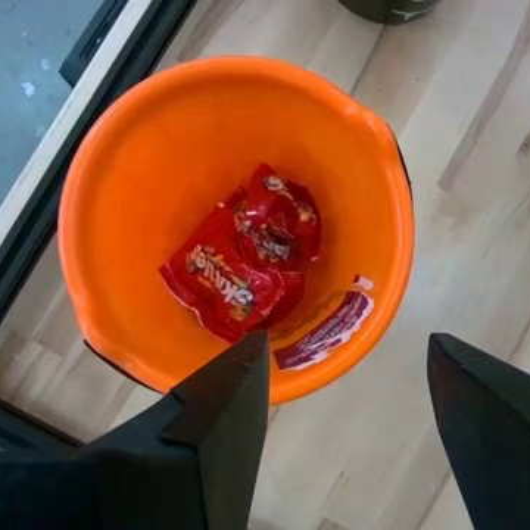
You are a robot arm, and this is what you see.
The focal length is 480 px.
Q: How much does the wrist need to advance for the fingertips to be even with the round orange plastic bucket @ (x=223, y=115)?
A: approximately 0.174 m
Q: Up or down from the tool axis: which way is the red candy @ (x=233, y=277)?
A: down
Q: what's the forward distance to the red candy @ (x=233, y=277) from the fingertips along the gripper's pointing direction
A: approximately 0.182 m
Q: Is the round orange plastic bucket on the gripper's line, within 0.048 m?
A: no
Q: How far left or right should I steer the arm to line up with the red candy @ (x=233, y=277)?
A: left 0.057 m
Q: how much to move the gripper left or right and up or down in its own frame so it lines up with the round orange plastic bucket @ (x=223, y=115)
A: left 0.056 m / up 0.046 m
